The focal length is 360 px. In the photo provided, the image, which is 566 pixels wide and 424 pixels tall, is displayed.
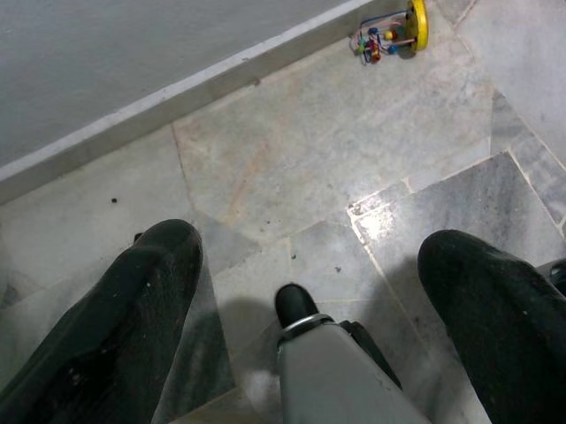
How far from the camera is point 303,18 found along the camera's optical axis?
1.921 feet

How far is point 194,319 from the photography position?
650 millimetres

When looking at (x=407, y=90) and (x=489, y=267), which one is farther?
(x=407, y=90)

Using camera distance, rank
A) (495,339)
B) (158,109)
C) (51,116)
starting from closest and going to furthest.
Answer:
(495,339) → (51,116) → (158,109)

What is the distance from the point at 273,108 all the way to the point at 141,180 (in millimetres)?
282

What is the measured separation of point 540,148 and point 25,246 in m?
0.978

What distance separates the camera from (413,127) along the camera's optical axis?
678 millimetres

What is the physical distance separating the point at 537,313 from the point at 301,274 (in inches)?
23.73

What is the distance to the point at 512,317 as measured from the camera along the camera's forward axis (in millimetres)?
66

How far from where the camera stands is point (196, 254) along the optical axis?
9.8 centimetres

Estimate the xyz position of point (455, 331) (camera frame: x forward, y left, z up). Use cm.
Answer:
(8.7, -4.1, -2.9)

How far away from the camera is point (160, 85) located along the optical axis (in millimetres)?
578

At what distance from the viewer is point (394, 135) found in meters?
0.676

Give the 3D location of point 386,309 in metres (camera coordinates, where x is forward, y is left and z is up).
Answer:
(0.650, -0.179, -0.175)

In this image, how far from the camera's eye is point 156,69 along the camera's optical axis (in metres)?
0.533

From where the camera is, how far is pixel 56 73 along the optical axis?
1.478ft

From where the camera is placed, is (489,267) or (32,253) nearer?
(489,267)

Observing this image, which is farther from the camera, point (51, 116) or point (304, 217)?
point (304, 217)

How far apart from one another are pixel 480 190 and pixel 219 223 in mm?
489

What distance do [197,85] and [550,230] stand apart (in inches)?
27.06

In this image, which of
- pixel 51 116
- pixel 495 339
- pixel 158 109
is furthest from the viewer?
pixel 158 109

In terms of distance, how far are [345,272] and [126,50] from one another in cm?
49.1

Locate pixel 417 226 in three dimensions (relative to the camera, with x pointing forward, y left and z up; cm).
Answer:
(66.2, -24.0, -2.5)
